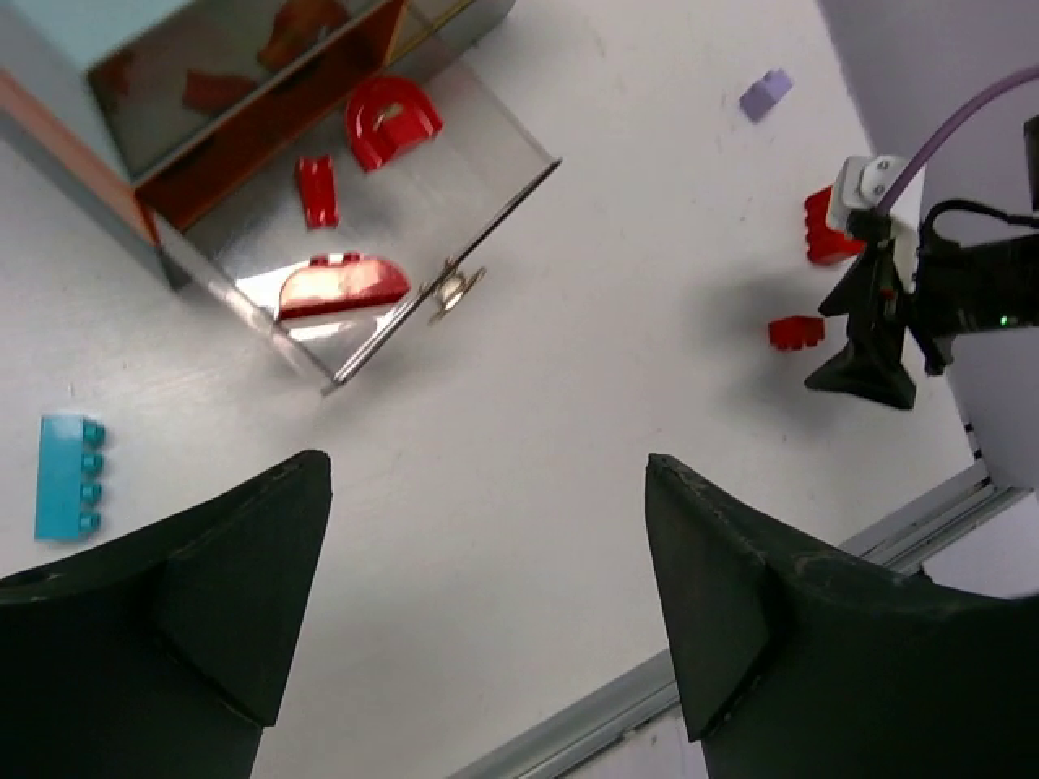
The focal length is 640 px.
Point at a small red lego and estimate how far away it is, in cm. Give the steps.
Location: (315, 174)
Edge pixels: (313, 158), (321, 226)
Apparent span = √((321 - 313)² + (226 - 158)²) = 68 px
Actual span ≈ 3.4 cm
Depth = focal length × actual span / apparent span = 640 × 3.4 / 68 = 32.0 cm
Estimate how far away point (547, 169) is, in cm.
31.8
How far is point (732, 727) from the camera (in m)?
0.091
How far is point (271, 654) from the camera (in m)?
0.114
